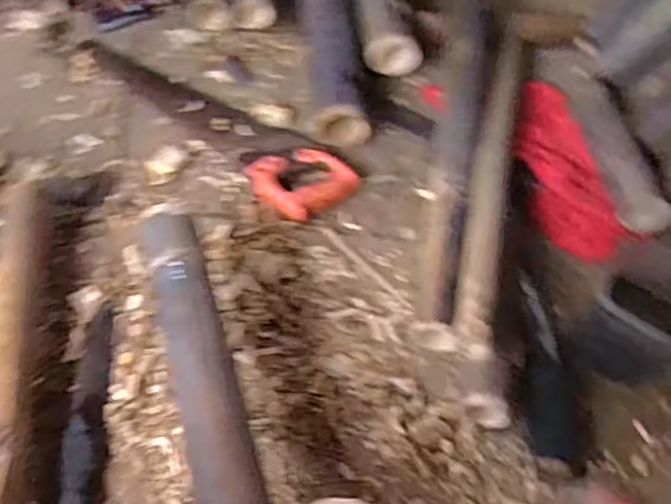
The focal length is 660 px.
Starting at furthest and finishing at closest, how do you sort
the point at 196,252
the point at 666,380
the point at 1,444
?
the point at 666,380
the point at 196,252
the point at 1,444

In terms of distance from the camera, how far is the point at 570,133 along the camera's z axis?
1.019 m

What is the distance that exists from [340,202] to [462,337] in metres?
0.282

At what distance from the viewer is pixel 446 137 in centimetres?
95.4

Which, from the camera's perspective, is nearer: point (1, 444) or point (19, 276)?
point (1, 444)

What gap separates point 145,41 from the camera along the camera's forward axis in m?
1.070

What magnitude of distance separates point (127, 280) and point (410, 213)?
38.8 cm

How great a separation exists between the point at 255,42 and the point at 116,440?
2.332ft

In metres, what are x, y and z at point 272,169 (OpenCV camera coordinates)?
(-0.086, -0.112, 0.897)

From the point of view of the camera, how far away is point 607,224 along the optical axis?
92.8 cm

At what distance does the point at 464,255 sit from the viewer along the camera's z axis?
0.795 m

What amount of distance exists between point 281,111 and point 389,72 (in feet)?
0.582

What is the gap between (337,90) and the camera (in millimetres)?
991

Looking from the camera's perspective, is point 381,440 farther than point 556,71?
No

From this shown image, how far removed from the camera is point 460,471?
2.357 feet

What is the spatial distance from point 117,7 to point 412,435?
809mm

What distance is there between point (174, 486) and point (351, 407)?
0.692 feet

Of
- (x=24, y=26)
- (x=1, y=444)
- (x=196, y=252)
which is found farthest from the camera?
(x=24, y=26)

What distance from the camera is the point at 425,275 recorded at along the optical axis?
2.684 feet

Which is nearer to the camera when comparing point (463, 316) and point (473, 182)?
point (463, 316)

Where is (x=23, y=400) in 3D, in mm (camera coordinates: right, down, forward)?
(-310, 148, 612)

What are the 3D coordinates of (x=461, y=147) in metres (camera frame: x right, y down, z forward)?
(0.163, -0.138, 0.931)

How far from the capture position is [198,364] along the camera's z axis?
0.612m
